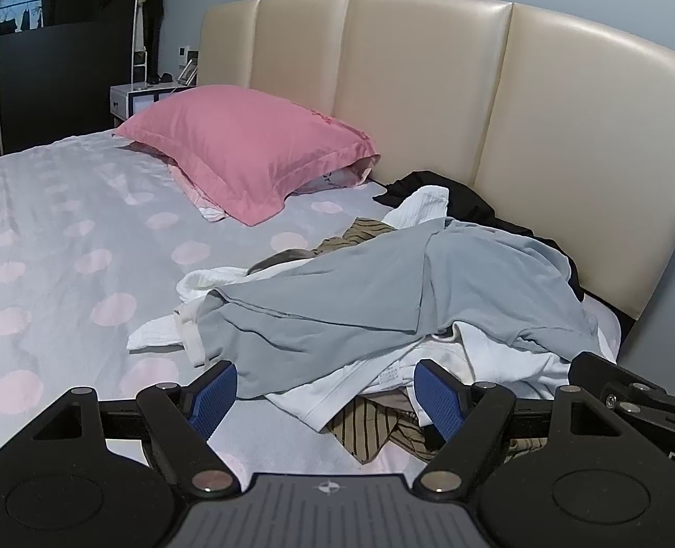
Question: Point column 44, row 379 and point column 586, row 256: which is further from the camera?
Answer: Point column 586, row 256

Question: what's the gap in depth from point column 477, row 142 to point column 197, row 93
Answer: ~204 mm

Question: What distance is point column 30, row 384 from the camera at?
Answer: ~331 mm

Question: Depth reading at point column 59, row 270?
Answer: ~526 mm

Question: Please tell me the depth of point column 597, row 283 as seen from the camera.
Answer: ~666 mm

